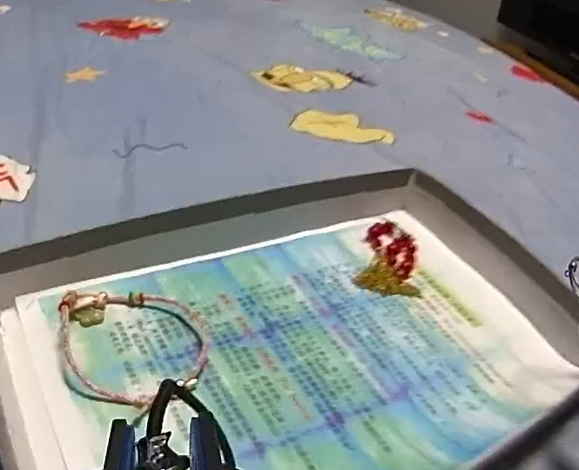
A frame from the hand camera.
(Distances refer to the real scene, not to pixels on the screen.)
[request] Between point (493, 70) and point (172, 234), what's the distance? Reply in plain English.
[reply] Approximately 0.765 m.
[request] Tell me how far into the scene point (205, 343) sits, measured from the camera. Reply in plain English.
[reply] Close to 0.249 m.
[request] Check whether the distance from the camera to point (55, 337) exceeds 0.1 m. Reply YES or NO.
[reply] YES
[request] Estimate depth: point (172, 234). Reply in plain English.
[reply] Depth: 0.289 m.
[request] What's the distance from my viewpoint to point (493, 70)? Reply in plain English.
[reply] The depth is 0.857 m.
